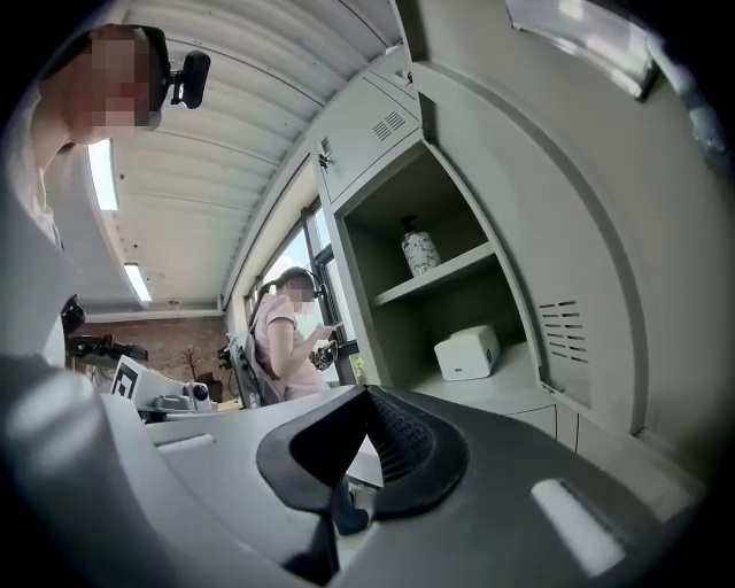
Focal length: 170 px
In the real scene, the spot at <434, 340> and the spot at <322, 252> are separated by 1254 mm, point to point.
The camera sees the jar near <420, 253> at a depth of 353 mm.
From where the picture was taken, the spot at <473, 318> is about 537 mm away.
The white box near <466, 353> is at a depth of 271 mm.
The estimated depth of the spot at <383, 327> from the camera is 409 mm.
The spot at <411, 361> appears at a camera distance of 455 mm.
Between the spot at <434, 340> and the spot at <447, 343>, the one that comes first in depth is the spot at <447, 343>.
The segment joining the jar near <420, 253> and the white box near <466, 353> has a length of 216 mm.
